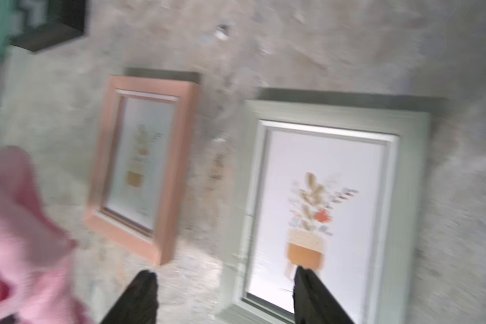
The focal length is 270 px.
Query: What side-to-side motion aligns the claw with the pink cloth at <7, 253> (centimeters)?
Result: 13.1 to the left
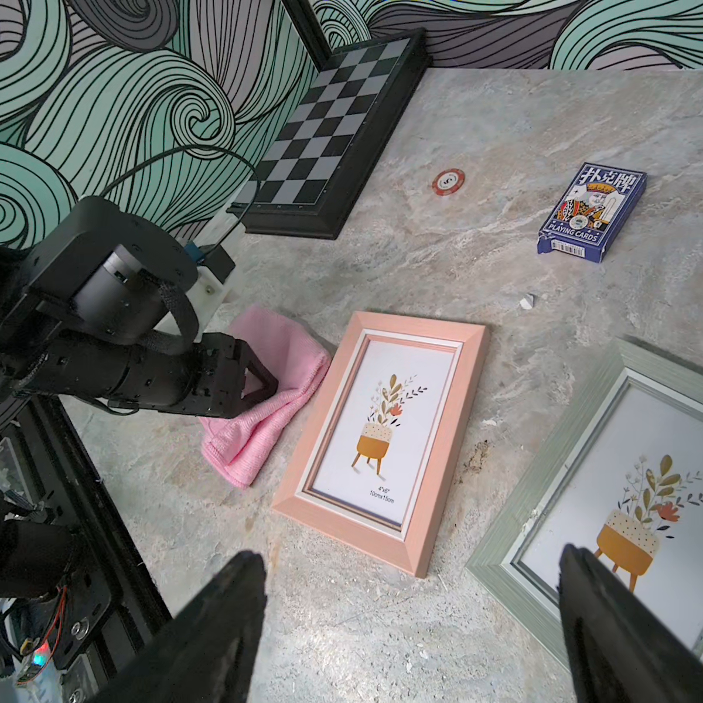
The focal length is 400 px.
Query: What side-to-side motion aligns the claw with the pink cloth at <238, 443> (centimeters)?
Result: 16.1 to the left
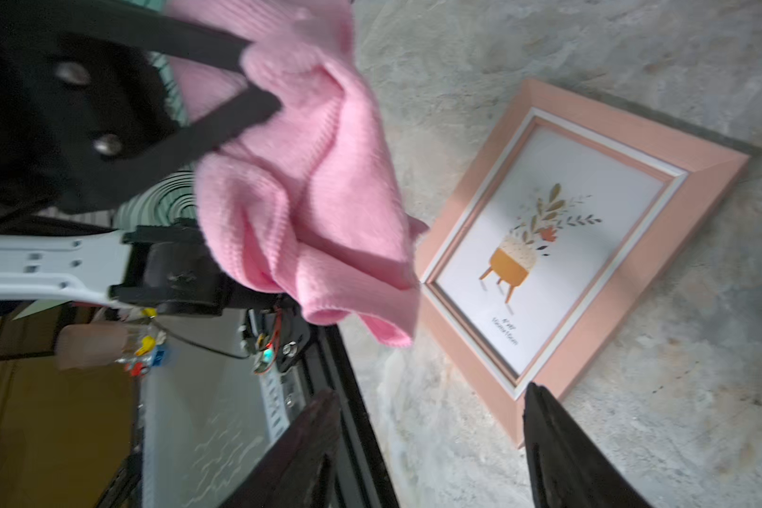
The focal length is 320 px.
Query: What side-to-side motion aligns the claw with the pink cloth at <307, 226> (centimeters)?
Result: 4.9 to the left
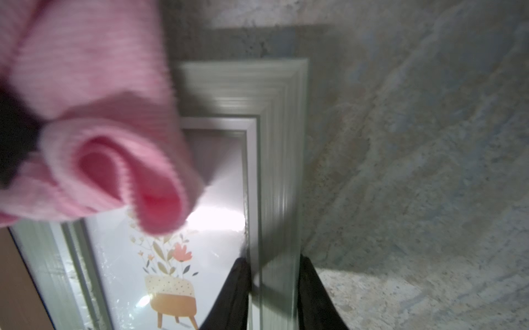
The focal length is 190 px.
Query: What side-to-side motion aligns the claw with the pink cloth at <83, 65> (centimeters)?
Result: 6.0 to the left
